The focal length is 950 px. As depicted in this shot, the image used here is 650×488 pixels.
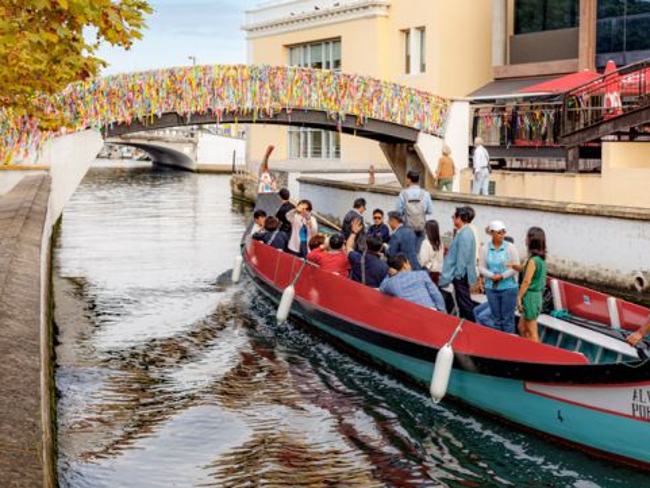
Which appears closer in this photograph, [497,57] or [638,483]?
[638,483]

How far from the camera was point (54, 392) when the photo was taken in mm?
12516

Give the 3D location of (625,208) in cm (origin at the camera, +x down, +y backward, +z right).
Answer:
(-65, -1736, 560)

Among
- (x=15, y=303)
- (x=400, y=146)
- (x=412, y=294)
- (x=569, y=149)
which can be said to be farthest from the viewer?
(x=400, y=146)

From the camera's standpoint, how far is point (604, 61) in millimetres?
31774

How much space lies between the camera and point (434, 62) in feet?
135

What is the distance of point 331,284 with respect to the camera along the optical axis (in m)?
14.5

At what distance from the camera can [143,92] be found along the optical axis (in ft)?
90.5

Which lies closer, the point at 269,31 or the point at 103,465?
the point at 103,465

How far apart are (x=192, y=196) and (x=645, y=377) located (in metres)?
41.4

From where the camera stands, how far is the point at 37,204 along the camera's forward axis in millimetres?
16319

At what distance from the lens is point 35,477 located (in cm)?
421

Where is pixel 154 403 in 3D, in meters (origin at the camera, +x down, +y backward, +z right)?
(1.99, -12.31, -2.11)

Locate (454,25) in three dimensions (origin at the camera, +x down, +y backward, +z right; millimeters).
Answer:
(-9558, -40962, 5655)

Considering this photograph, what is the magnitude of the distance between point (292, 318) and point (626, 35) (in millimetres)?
19119

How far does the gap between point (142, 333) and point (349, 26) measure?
106 feet

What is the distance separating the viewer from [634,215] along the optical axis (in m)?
17.0

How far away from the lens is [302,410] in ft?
39.4

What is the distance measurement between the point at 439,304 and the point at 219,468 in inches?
155

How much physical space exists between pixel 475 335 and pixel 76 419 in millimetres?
4780

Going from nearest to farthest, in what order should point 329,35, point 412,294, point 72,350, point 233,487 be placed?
point 233,487 < point 412,294 < point 72,350 < point 329,35

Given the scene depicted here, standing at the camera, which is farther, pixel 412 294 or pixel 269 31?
pixel 269 31

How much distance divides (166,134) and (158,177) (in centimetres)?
476
